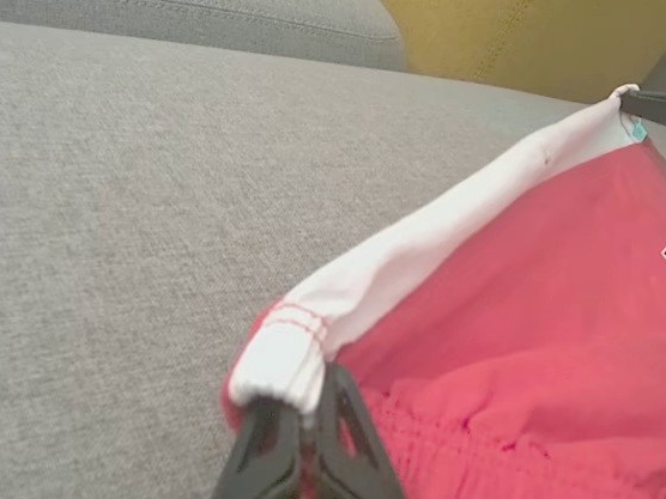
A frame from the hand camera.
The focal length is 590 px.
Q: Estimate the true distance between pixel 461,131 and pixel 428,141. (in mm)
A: 38
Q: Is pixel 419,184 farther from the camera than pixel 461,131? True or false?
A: False.
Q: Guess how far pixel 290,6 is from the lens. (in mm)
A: 526
